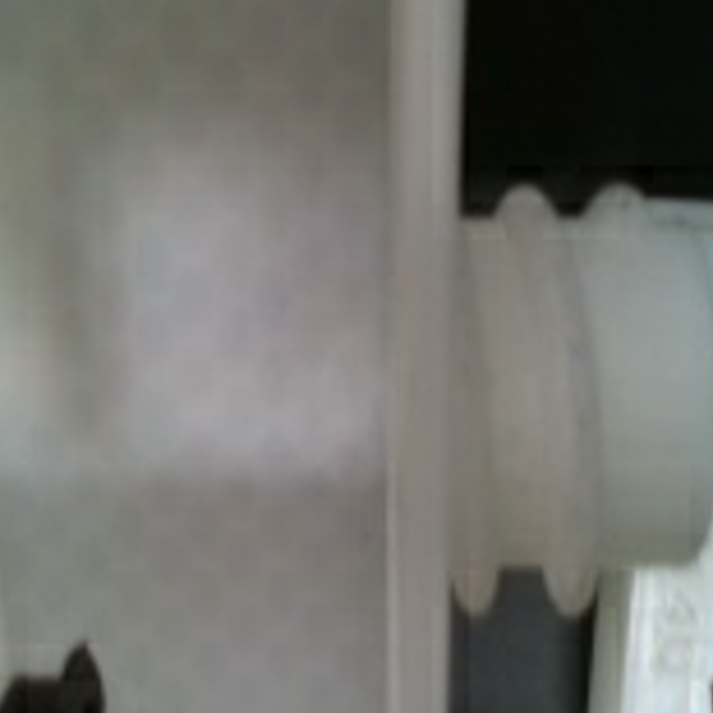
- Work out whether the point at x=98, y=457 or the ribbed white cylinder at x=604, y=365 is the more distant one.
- The point at x=98, y=457.
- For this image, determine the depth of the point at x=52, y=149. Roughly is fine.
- 10 cm.
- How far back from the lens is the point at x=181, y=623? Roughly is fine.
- 11 cm.
